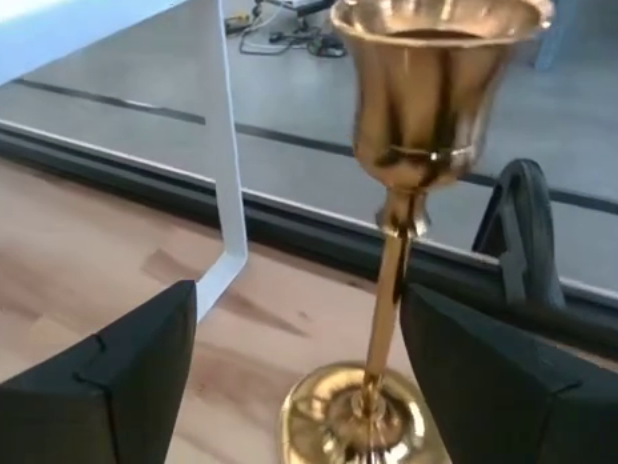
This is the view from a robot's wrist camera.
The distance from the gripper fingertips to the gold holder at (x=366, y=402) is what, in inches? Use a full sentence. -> The gap from the gripper tips to the gold holder at (x=366, y=402) is around 2.5 inches.
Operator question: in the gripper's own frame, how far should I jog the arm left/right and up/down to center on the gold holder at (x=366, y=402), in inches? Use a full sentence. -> To center the gold holder at (x=366, y=402) on the tool axis, the gripper moves 1.1 inches to the right and 2.1 inches down.
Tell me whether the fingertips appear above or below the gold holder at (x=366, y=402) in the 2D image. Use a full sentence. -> The fingertips appear above the gold holder at (x=366, y=402) in the 2D image.
